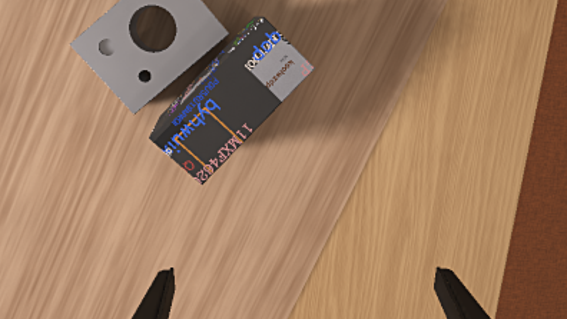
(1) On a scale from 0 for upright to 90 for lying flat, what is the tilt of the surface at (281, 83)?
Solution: ~90°
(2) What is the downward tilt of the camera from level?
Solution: ~74°
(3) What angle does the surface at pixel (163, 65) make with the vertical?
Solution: ~90°
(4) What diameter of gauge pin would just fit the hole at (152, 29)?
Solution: ~0.03 m
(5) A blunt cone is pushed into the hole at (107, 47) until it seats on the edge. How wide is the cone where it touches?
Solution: ~0.01 m
